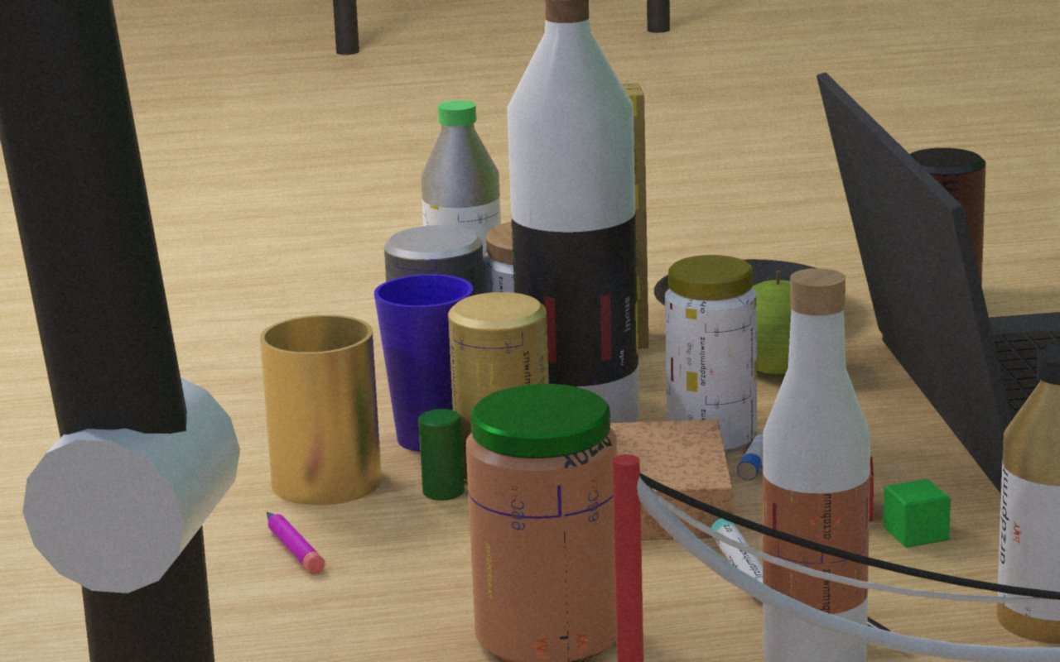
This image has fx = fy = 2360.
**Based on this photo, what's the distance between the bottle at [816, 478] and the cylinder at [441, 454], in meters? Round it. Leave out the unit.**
0.4

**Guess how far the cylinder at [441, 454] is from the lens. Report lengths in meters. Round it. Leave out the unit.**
1.6

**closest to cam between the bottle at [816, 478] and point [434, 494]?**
bottle at [816, 478]

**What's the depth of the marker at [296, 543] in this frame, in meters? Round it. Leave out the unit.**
1.5

